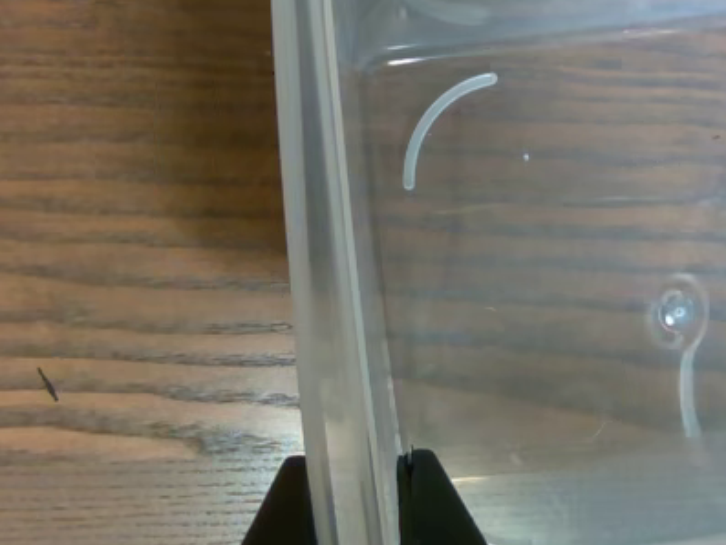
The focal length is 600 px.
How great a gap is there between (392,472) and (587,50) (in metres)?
0.134

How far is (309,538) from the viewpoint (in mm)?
68

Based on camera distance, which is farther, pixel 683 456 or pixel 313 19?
pixel 683 456

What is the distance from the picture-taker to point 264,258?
0.546ft

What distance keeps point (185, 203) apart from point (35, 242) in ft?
0.136

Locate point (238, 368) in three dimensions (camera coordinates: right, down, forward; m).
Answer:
(-0.035, 0.027, 0.171)

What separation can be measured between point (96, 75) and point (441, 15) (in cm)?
9.2

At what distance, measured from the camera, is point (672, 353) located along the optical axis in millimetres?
175

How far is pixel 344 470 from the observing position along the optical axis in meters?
0.176

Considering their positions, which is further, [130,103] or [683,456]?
[683,456]

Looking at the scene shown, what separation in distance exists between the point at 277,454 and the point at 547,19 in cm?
14.5

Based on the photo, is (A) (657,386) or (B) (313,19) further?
(A) (657,386)

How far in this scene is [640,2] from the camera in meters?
0.159

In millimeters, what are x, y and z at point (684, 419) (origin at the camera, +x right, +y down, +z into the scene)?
(100, 46, 179)

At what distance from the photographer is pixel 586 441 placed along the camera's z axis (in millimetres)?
179

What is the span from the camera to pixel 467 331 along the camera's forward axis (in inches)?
6.75

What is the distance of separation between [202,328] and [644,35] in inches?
5.85

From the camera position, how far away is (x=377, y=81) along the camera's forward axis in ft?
0.523

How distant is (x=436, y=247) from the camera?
0.167 metres

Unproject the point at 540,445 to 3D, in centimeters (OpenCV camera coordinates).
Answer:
(5.4, 5.3, 17.8)
